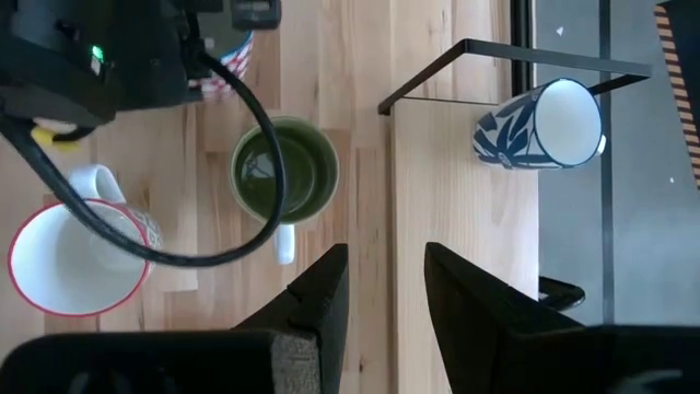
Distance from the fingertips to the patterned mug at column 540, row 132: 0.269 m.
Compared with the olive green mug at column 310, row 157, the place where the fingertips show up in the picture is lower.
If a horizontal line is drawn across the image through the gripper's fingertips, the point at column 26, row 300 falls below it.
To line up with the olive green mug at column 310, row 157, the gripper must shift left.
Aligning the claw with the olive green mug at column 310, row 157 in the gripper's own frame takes 0.062 m to the left and 0.039 m down.
